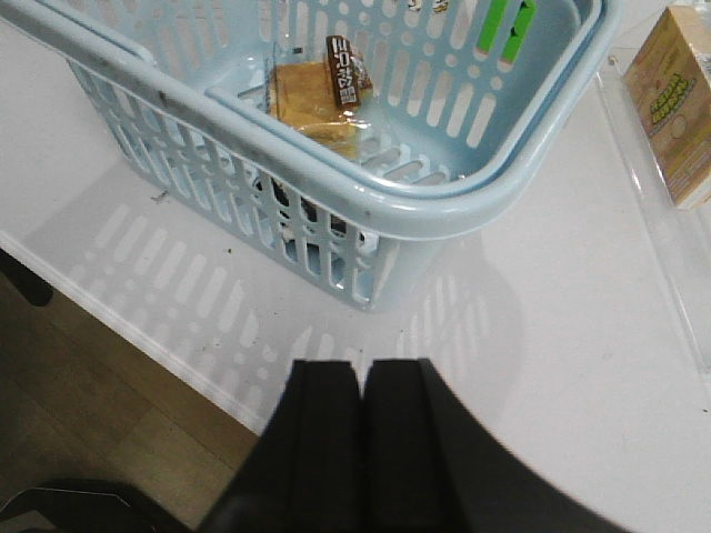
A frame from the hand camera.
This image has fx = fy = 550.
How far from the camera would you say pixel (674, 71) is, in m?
0.460
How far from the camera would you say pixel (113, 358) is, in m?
1.210
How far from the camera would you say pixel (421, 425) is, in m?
0.092
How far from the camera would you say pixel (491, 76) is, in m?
0.393
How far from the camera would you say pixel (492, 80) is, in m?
0.397
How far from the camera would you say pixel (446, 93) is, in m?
0.437
